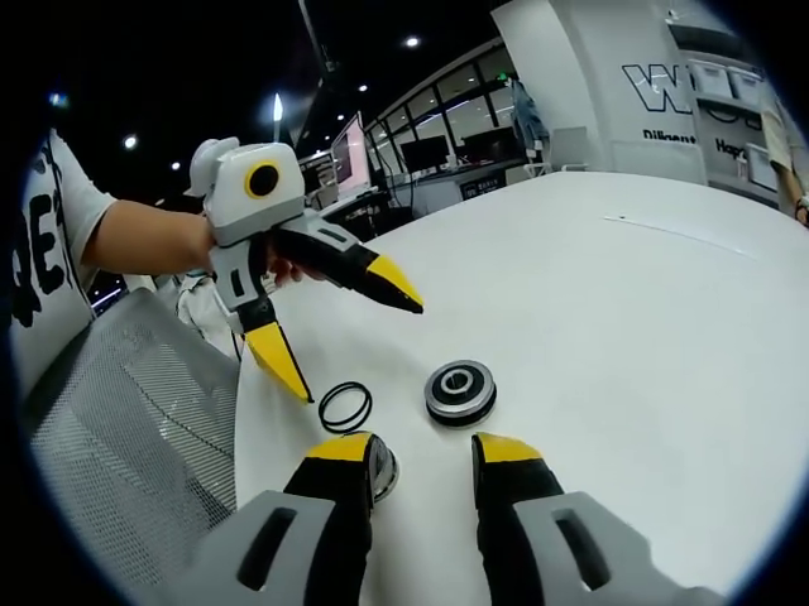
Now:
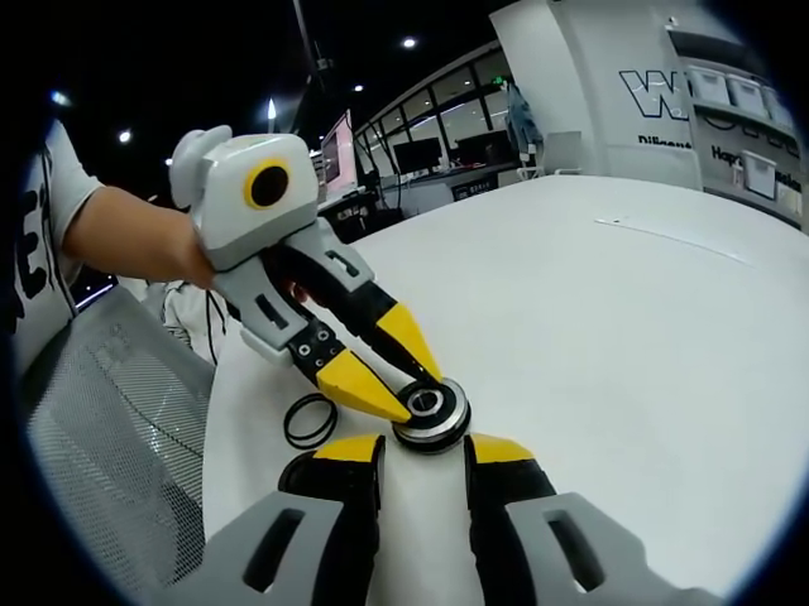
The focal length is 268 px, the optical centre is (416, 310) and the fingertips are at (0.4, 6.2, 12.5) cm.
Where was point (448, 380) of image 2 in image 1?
[475, 364]
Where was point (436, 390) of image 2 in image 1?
[466, 371]
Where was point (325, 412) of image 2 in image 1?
[359, 398]
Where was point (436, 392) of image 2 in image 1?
[466, 372]
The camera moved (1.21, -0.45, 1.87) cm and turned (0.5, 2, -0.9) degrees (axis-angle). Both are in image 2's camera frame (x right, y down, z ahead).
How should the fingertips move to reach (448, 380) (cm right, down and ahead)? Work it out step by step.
Match in image 1: (475, 364)
Lens distortion: too large to triangulate
Depth by eye ≈ 14.4 cm
Right of the camera ≈ 1.8 cm
Down from the camera ≈ 3.9 cm
From the fingertips = (right, down, depth) - fingertips = (1.8, 3.9, 14.4) - (0.4, 6.2, 12.5) = (1.4, -2.3, 1.9) cm
Between the fingers? no
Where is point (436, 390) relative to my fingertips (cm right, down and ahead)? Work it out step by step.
Match in image 1: (466, 371)
Lens distortion: small
With the camera's turn undone = (466, 371) rotated by (-0.5, -2, 0.9) degrees = (455, 374)
Disparity in x = 455 - 436 = 19 px
Pixels from centre = 455 - 416 = 39 px
Depth = (focal length × move right - pixels from centre × move ahead) / disparity = (268 × 1.21 - 39 × 1.87) / 19 = (324.28 - 72.93) / 19 = 251.35 / 19 = 13.2 cm
Right of the camera ≈ 1.0 cm
Down from the camera ≈ 4.1 cm
From the fingertips = (right, down, depth) - fingertips = (1.0, 4.1, 13.2) - (0.4, 6.2, 12.5) = (0.6, -2.1, 0.7) cm
Between the fingers? no
